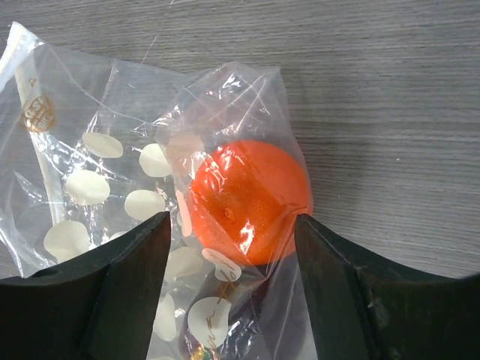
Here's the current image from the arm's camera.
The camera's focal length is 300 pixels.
Query: What is the fingertip distance to the orange fruit? Don't use digits.
Result: eighteen millimetres
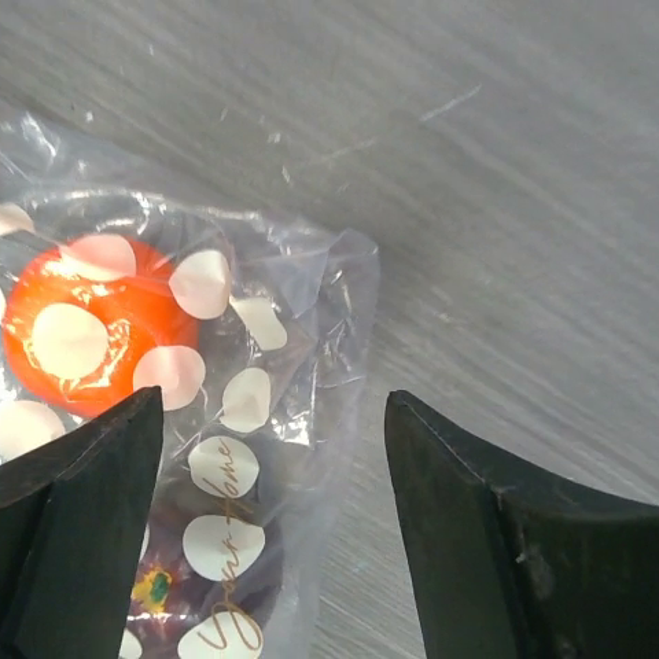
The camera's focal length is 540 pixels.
Query: What is the fingertip distance to the bag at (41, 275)? Don't use digits.
Result: one hundred seven millimetres
